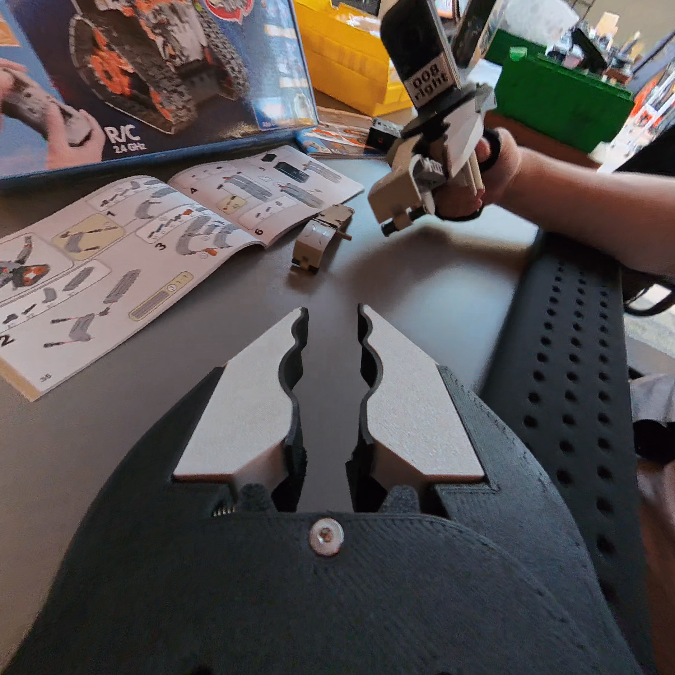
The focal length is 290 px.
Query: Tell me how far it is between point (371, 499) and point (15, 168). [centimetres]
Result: 30.6 centimetres
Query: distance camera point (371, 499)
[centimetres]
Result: 15.5 centimetres
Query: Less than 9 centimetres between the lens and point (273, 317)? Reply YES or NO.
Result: NO
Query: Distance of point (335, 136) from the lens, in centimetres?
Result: 43.4 centimetres
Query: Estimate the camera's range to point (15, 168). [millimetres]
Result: 189 millimetres
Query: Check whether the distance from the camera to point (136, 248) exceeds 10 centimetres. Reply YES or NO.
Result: YES
